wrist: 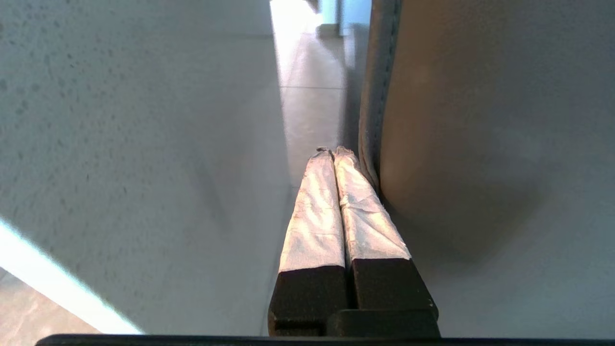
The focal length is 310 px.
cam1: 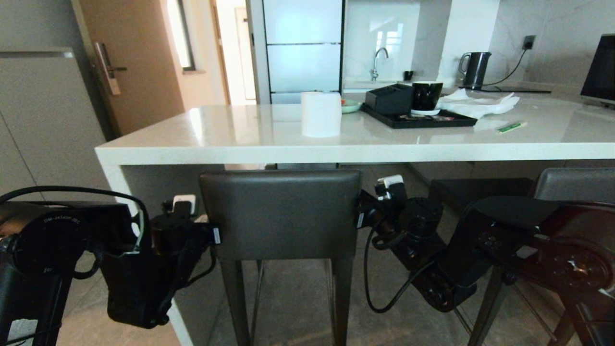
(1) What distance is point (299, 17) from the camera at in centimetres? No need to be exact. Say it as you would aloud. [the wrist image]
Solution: one hundred seventy centimetres
